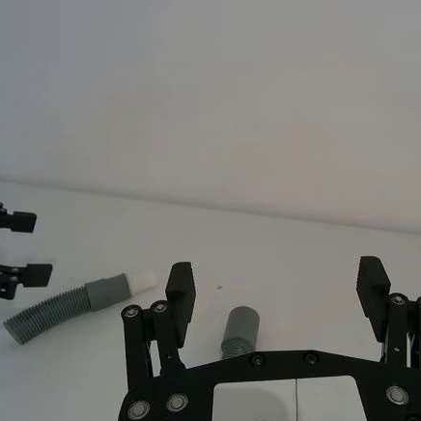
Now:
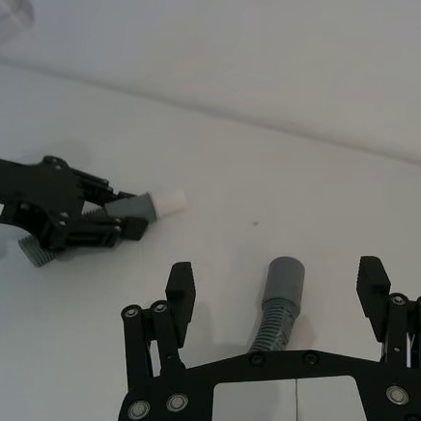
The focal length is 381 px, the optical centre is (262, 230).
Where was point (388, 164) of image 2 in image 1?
[330, 229]
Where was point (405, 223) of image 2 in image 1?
[347, 274]
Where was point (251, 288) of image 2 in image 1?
[215, 340]
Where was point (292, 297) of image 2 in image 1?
[248, 339]
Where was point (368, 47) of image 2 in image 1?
[295, 139]
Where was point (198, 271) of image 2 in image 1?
hidden
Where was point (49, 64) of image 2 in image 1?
[36, 179]
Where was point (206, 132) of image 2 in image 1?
[173, 220]
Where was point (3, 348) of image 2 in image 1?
out of view
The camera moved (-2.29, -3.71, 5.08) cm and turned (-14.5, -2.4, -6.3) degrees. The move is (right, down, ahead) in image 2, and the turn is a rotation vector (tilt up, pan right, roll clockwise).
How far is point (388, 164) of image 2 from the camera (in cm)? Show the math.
In image 1: (330, 229)
Lens distortion: small
Without the rotation = (330, 229) rotated by (14.5, 2.4, 6.3) degrees = (354, 139)
Parallax in x = 354 − 388 = -34 px
Pixels from centre = 354 − 262 = 92 px
Depth = (focal length × move right − pixels from centre × move ahead) / parallax = (381 × (-2.29) − 92 × 5.08) / (-34) = (-872.49 − 467.36) / (-34) = -1339.85 / (-34) = 39.4 cm
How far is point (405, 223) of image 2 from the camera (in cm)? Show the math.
In image 1: (347, 274)
Lens distortion: small
Without the rotation = (347, 274) rotated by (14.5, 2.4, 6.3) degrees = (364, 187)
Parallax in x = 364 − 405 = -41 px
Pixels from centre = 364 − 262 = 102 px
Depth = (focal length × move right − pixels from centre × move ahead) / parallax = (381 × (-2.29) − 102 × 5.08) / (-41) = (-872.49 − 518.16) / (-41) = -1390.65 / (-41) = 33.9 cm
